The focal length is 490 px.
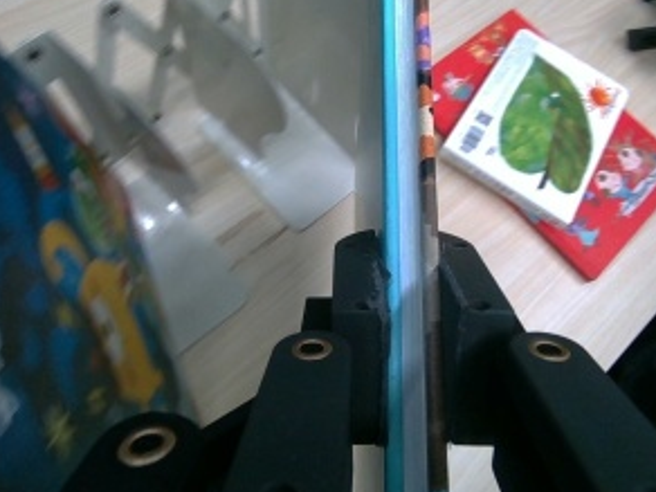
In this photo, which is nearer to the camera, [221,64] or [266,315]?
[221,64]

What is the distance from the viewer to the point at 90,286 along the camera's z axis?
0.25 metres

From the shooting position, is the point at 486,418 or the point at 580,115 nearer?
the point at 486,418

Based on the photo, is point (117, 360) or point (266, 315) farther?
point (266, 315)

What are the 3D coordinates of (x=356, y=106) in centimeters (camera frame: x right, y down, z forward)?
(2.2, -10.6, 36.9)

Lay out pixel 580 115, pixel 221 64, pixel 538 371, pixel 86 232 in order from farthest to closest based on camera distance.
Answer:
pixel 580 115, pixel 221 64, pixel 86 232, pixel 538 371

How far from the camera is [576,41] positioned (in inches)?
20.12

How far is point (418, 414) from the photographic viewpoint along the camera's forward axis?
8.0 cm

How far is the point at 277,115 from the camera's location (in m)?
0.32

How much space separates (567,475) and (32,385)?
16.9cm

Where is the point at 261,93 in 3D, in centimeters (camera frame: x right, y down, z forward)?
(-4.1, -9.6, 30.9)

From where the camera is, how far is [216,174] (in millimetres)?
417

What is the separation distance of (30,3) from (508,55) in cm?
45.0

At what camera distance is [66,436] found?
173 millimetres

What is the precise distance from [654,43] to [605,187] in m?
0.19

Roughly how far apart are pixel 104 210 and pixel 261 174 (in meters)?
0.14

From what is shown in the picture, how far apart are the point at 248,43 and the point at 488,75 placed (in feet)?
0.74

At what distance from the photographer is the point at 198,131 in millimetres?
429

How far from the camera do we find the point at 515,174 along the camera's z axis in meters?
0.42

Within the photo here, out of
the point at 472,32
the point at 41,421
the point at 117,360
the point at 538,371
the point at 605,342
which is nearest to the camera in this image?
the point at 538,371

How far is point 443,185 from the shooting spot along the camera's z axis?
43.6 centimetres

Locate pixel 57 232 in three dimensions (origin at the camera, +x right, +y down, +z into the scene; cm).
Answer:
(-12.6, -0.6, 23.4)

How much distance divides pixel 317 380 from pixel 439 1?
0.54 metres
